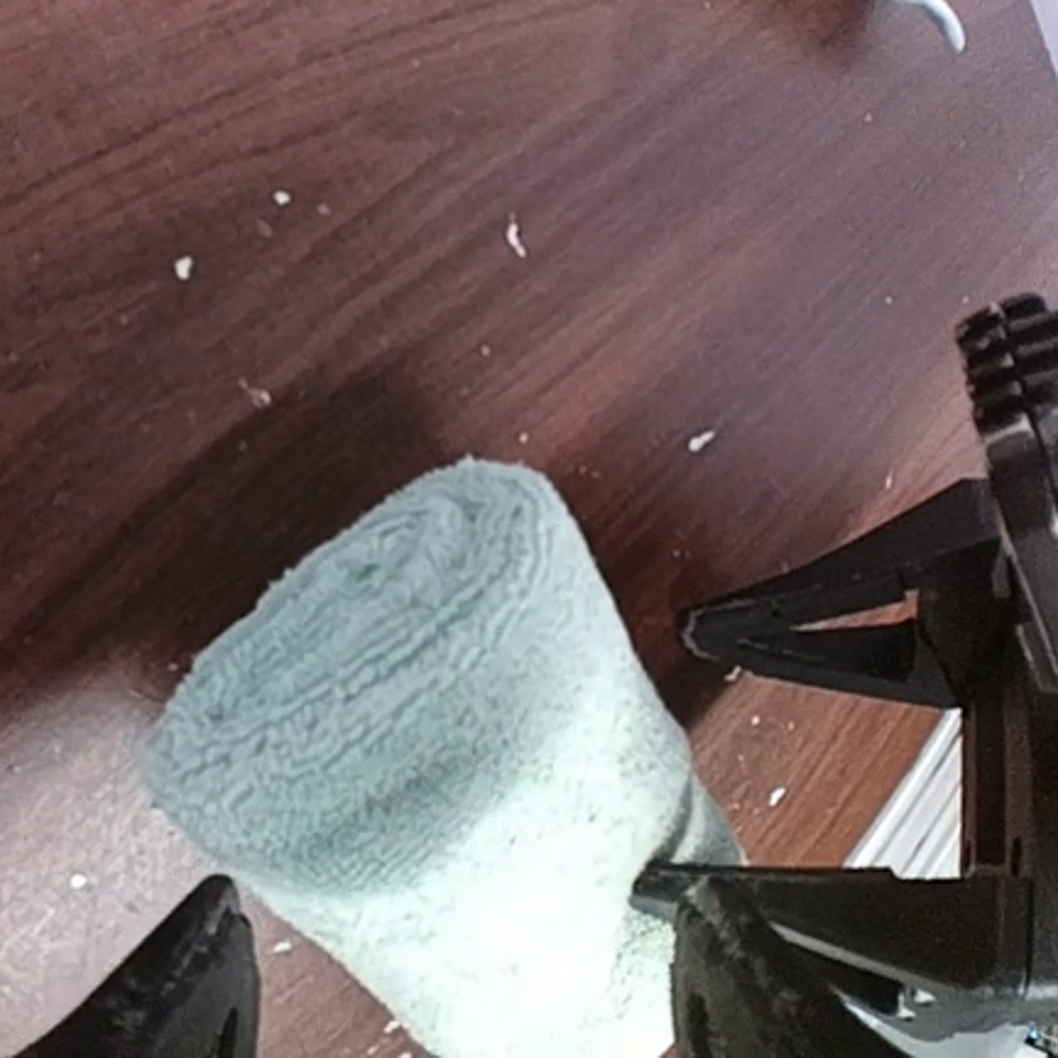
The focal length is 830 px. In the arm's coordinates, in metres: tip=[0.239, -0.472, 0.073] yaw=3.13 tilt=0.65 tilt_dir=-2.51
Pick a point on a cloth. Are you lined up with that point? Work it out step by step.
Cloth: at (427, 750)
Where the gripper would land if lowered vertically: (407, 871)
Error right in the image ≈ 0.004 m
Error up in the image ≈ 0.017 m
Image right, in the arm's axes = (cos(yaw), sin(yaw)) = (cos(3.13), sin(3.13)) = (-1.000, 0.012)
Image up, in the arm's axes = (-sin(yaw), cos(yaw)) = (-0.012, -1.000)
Move = error right * image right + error up * image up = 0.004 * (-1.000, 0.012) + 0.017 * (-0.012, -1.000) = (-0.004, -0.017) m
Goal = tip + move = (0.239, -0.472) + (-0.004, -0.017) = (0.235, -0.489) m
Distance to move = sqrt((-0.004)^2 + (-0.017)^2) = 0.017 m
Lined up (within 0.02 m)? 0.017 < 0.02, so yes
